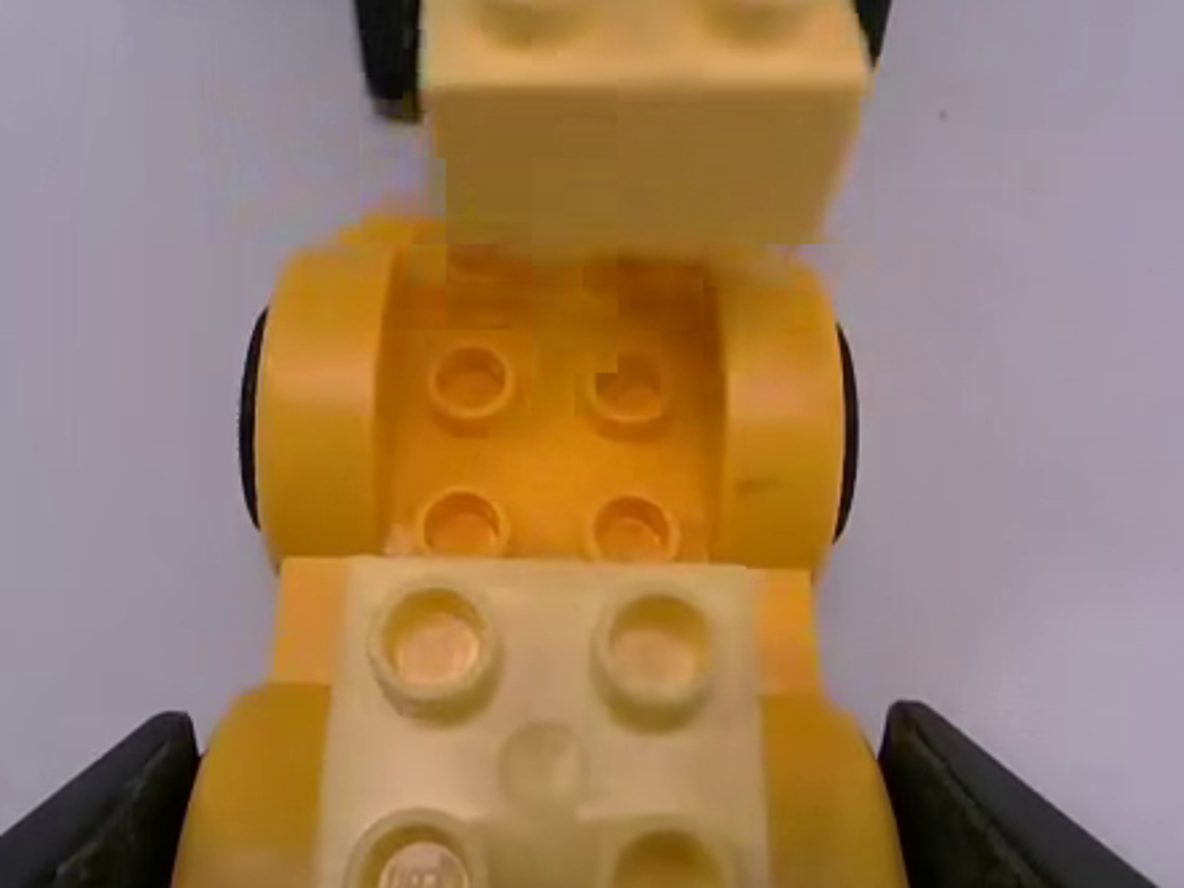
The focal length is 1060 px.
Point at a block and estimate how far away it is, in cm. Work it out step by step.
Pixel: (648, 71)
Opposite edges: (422, 28), (857, 28)
Apparent span = 857 − 422 = 435 px
True span ≈ 3.0 cm
Depth = focal length × true span ÷ apparent span = 1060 × 3.0 ÷ 435 = 7.3 cm
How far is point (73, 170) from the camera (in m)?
0.146
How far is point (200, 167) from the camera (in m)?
0.147
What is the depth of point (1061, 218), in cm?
15.0
